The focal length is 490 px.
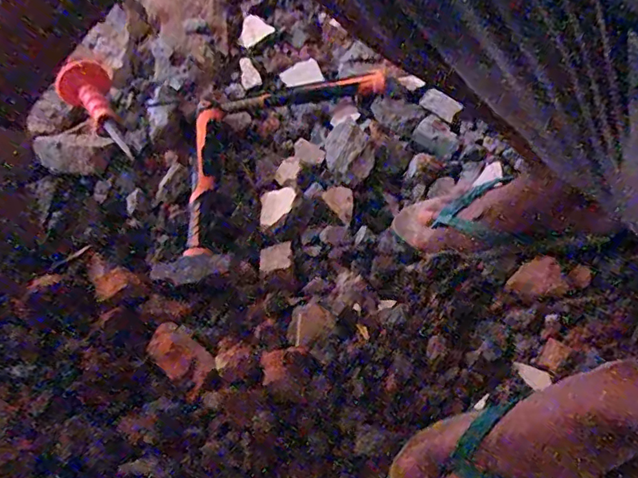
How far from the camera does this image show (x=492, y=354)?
21.08 inches

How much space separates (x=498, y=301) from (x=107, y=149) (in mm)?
560

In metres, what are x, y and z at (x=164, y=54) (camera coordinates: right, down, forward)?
(-0.246, -0.293, 0.827)

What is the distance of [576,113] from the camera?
41.2 cm

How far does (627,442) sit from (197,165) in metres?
0.574

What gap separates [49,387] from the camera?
515 mm

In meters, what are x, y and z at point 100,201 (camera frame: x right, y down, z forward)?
(-0.291, -0.048, 0.673)

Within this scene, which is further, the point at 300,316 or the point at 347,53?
the point at 347,53

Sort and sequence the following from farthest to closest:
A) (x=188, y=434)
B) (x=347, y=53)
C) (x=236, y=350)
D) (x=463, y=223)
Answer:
1. (x=347, y=53)
2. (x=463, y=223)
3. (x=236, y=350)
4. (x=188, y=434)

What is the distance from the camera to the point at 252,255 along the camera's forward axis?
622 mm

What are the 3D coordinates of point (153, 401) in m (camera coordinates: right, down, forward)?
(-0.175, 0.175, 0.515)

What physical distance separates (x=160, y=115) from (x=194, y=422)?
16.88 inches

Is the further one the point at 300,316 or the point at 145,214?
the point at 145,214

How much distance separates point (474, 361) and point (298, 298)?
0.214 meters

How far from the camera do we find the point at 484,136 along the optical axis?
2.381 feet

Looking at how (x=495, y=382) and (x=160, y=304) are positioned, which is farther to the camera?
(x=160, y=304)

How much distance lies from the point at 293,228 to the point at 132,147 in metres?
0.263

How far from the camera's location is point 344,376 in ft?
1.695

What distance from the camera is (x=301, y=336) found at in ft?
1.816

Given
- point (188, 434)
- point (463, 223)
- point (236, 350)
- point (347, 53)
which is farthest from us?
point (347, 53)

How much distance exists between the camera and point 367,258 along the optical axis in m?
0.627

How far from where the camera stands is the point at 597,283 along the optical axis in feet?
1.723

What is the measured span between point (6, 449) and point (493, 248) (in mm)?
569
